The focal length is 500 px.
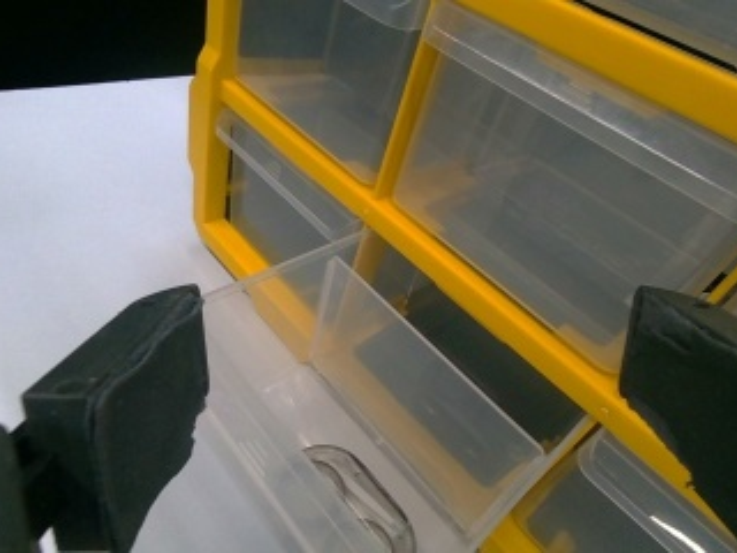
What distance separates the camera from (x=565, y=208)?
0.162 m

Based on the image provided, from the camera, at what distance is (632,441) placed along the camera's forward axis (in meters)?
0.164

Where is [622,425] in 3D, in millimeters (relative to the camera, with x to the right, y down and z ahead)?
(85, 49, 165)

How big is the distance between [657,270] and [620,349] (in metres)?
0.031

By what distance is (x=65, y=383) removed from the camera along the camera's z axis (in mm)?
61

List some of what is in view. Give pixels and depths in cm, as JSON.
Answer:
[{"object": "organizer", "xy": [595, 70], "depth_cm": 13.8}, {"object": "drawer", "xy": [378, 404], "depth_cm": 23.9}]

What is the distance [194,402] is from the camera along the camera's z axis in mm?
88

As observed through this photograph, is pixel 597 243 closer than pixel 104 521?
No

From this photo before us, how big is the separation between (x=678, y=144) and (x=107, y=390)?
139mm

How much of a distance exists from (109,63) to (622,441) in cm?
61.0

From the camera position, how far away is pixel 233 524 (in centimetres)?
22.0

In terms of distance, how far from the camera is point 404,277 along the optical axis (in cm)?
22.5

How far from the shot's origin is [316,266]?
21.5 cm

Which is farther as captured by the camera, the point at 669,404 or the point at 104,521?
the point at 669,404

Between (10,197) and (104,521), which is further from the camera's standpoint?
(10,197)

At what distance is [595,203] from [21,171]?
380 mm

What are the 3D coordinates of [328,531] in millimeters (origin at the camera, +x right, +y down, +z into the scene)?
(-11, 68, 134)

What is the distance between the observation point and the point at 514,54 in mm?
151
